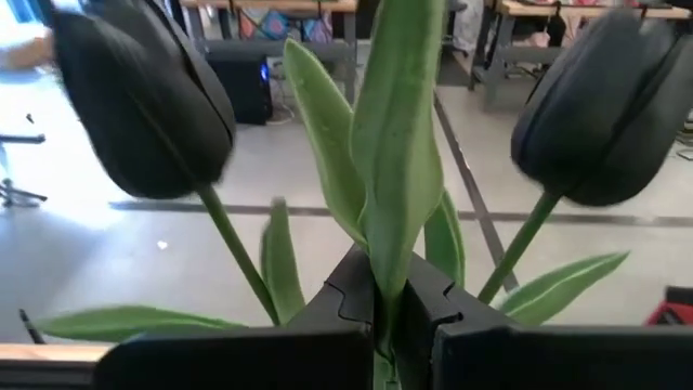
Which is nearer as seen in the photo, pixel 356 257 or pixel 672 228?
pixel 356 257

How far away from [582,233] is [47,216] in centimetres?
282.3

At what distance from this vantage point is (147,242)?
5.549 feet

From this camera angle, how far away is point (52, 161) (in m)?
2.278

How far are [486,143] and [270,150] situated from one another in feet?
5.202

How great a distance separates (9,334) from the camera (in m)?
1.293

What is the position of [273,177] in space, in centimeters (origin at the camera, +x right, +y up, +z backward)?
(-49.7, 11.0, -217.8)

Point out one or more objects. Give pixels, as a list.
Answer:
- black tulips (142,92)

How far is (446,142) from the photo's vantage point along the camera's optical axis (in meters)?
2.616

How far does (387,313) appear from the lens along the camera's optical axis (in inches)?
3.27

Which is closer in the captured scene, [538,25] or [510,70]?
[538,25]

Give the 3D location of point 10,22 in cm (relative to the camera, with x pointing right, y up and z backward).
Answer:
(-360.6, 181.0, -366.7)

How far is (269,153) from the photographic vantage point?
241.7 cm

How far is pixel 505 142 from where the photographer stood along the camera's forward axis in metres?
2.636

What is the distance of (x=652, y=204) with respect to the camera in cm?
204.0

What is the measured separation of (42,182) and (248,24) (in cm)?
180.4

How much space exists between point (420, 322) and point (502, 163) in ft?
8.318

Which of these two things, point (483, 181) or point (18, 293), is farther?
point (483, 181)
